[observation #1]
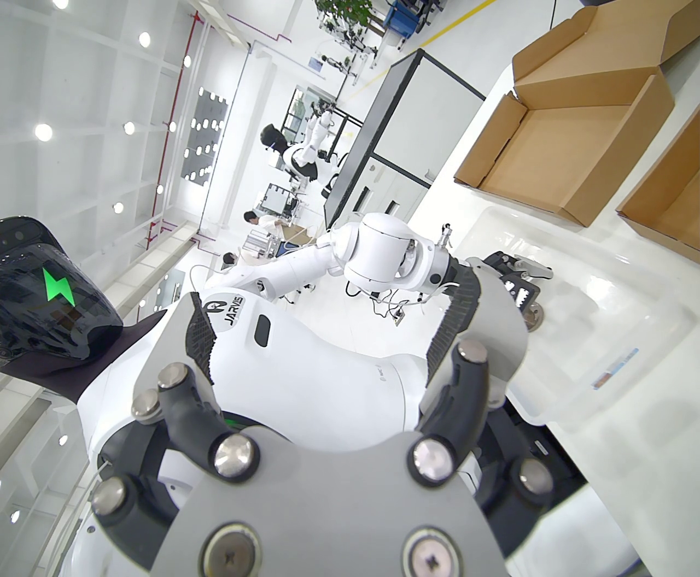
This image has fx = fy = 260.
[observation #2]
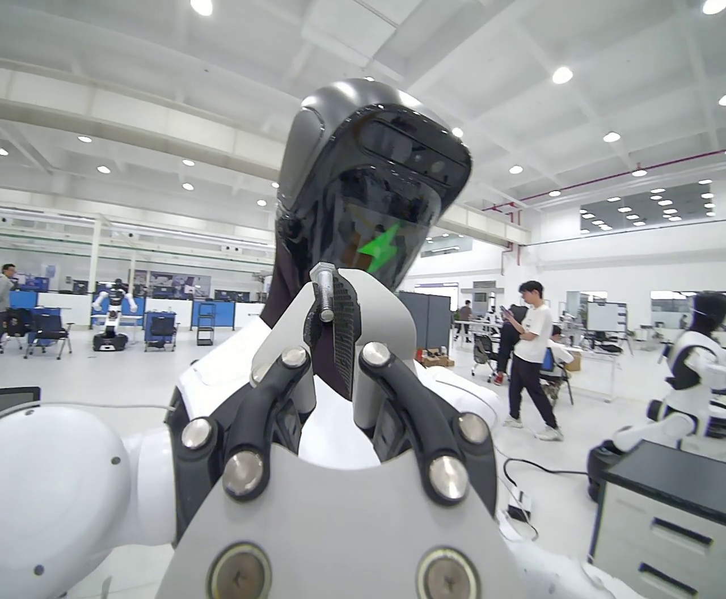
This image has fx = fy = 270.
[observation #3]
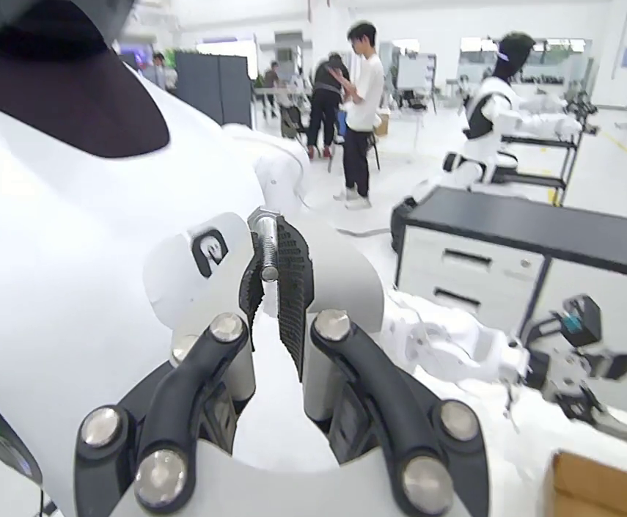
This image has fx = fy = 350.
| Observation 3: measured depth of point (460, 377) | 0.5 m |
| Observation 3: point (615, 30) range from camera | 4.7 m |
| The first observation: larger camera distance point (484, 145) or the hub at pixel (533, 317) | point (484, 145) |
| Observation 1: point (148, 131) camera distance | 5.0 m |
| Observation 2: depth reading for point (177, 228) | 5.7 m |
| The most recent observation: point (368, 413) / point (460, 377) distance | 0.5 m |
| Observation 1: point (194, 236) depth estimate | 6.2 m |
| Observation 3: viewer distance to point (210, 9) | 5.8 m |
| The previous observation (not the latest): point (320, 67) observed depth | 3.4 m |
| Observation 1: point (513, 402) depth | 0.3 m |
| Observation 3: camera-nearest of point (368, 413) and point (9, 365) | point (368, 413) |
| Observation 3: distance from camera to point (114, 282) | 0.2 m |
